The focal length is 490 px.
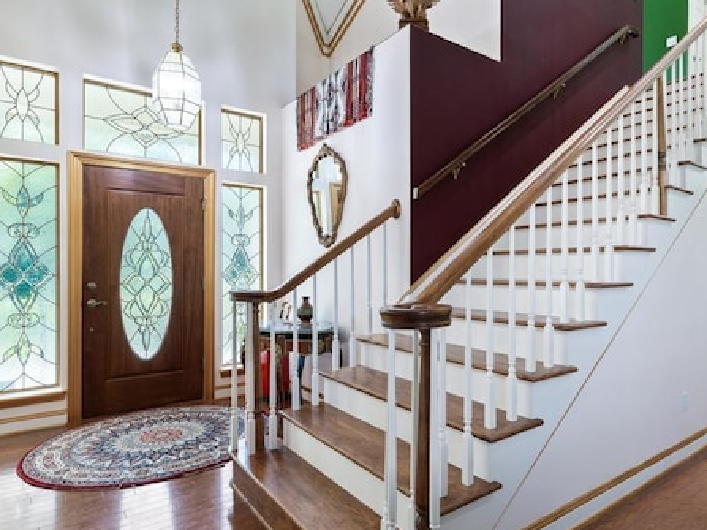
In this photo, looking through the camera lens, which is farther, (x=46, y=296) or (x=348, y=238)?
(x=46, y=296)

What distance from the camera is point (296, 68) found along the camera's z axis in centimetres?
527

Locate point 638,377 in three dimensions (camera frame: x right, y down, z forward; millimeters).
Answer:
(1518, 598, 2431)

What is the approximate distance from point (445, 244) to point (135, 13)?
10.7ft

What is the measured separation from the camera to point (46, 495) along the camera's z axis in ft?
9.14

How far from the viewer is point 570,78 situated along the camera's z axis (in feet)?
12.9

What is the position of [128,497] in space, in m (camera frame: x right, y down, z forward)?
(-1.16, 1.22, 2.71)

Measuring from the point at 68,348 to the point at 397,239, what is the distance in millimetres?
2744

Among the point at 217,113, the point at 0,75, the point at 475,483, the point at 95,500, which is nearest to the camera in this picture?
the point at 475,483

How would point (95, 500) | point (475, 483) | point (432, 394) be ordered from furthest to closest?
point (95, 500) > point (475, 483) > point (432, 394)

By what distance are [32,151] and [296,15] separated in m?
2.79

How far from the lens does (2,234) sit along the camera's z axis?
3.93m

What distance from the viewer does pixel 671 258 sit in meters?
2.68

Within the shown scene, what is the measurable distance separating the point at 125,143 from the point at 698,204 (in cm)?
436

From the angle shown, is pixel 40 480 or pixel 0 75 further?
pixel 0 75

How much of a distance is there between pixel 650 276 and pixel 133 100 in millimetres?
4180

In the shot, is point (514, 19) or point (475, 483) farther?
point (514, 19)

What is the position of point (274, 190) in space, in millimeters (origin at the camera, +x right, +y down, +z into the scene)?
(-743, -720, 4924)

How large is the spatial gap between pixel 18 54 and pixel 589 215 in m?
4.24

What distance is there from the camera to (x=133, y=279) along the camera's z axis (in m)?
4.36

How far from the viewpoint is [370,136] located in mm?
3423

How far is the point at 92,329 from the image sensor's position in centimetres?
416

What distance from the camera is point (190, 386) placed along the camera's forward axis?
14.8 ft
